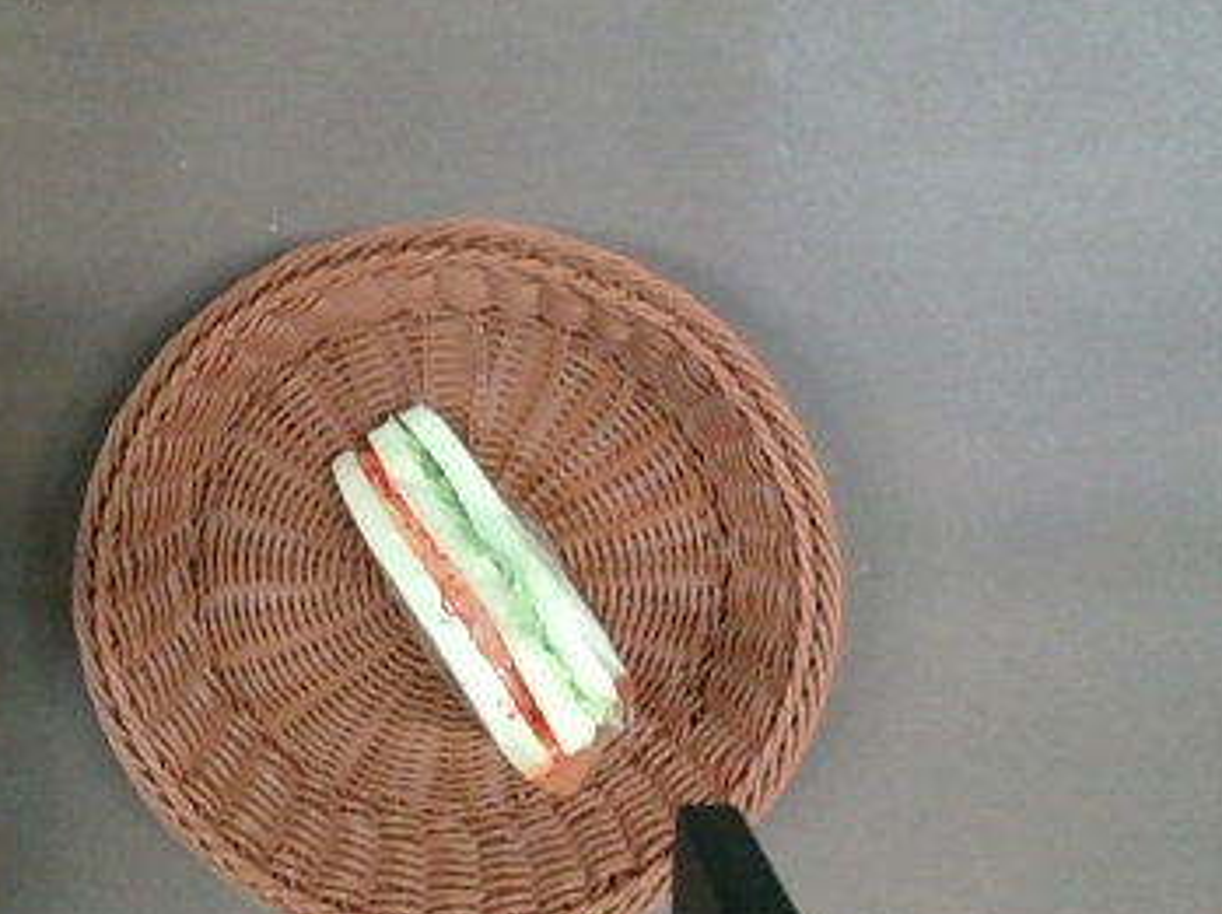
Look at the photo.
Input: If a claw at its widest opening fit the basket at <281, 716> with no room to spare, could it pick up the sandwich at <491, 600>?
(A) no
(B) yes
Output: B
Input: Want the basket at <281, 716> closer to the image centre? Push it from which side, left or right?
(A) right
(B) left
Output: B
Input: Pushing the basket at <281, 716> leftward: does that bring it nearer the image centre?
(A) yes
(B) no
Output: B
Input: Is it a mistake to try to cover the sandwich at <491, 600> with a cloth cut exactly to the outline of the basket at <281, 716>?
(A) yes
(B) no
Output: B
